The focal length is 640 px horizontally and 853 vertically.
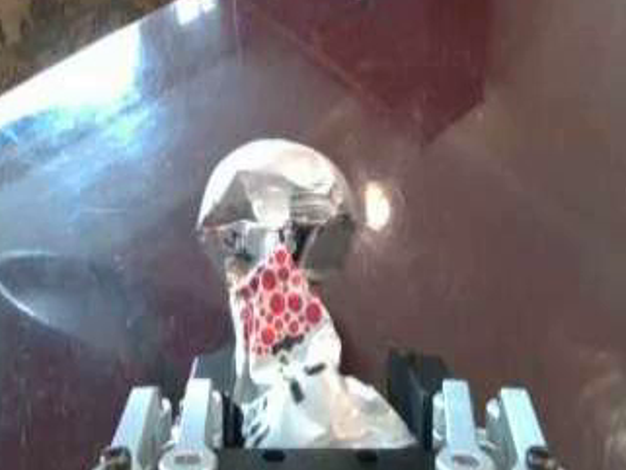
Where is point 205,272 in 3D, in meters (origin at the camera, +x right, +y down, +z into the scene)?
(-0.045, 0.011, 0.266)

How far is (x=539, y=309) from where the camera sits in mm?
239

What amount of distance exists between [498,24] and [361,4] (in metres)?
0.08

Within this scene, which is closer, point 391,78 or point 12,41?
point 391,78

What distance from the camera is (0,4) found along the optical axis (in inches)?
26.36

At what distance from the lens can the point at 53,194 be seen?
0.30m

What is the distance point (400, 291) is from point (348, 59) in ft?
0.44

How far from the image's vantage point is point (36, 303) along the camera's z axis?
0.26 meters

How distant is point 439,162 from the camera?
292 millimetres

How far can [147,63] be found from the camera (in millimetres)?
363

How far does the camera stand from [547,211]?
10.54 inches

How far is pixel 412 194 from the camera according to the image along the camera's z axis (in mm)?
280

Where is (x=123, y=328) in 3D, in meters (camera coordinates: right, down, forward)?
(-0.075, 0.028, 0.251)

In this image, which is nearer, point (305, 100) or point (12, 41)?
point (305, 100)

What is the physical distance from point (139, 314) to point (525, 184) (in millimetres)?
169

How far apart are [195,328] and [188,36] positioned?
17.7 centimetres

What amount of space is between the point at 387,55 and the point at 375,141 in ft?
0.19

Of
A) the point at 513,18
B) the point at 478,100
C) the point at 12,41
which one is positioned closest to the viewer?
the point at 478,100

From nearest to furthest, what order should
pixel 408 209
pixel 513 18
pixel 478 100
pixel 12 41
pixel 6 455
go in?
pixel 6 455 < pixel 408 209 < pixel 478 100 < pixel 513 18 < pixel 12 41

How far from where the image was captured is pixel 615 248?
0.828 feet

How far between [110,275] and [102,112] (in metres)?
0.10

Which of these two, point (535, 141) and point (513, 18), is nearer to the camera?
point (535, 141)

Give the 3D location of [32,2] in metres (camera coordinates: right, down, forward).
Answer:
(-0.319, -0.197, 0.686)
